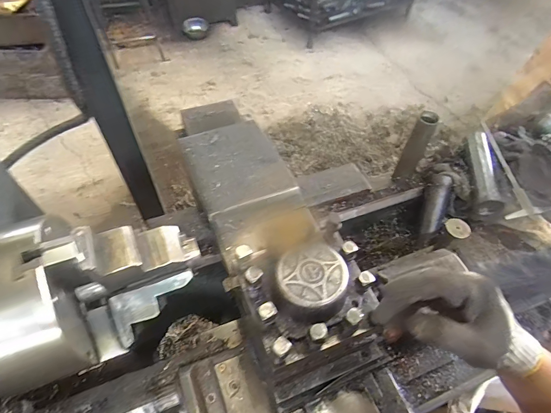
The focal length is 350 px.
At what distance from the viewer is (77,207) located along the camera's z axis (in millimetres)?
1728

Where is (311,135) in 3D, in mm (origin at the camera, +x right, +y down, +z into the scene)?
(196, -372, 1877)

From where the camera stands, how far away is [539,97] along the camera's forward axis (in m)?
0.999

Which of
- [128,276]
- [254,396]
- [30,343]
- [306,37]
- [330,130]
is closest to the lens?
[30,343]

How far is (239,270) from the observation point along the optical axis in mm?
456

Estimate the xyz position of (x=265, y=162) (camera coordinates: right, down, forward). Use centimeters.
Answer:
(-2.0, -8.8, 72.7)

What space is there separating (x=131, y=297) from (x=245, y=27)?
2.593 metres

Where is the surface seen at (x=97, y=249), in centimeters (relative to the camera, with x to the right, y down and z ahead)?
(-21.7, 5.4, 43.4)

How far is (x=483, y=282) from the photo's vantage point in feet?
0.975

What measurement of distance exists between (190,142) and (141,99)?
174.2 centimetres

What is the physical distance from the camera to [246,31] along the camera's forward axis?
2621 millimetres

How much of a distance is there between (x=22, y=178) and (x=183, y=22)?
142.5 centimetres

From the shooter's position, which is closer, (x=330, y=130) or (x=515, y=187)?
(x=515, y=187)

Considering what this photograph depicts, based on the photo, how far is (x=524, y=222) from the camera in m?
0.678

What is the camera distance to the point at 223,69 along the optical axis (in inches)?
96.95

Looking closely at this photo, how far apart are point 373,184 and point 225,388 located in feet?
1.707

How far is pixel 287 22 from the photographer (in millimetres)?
2634

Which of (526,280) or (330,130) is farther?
(330,130)

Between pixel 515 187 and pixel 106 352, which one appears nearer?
pixel 106 352

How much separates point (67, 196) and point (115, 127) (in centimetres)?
98.4

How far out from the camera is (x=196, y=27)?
2.520 meters

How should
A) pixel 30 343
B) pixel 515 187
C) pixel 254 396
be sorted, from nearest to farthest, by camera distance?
pixel 30 343 → pixel 254 396 → pixel 515 187

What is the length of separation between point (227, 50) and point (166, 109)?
2.247ft
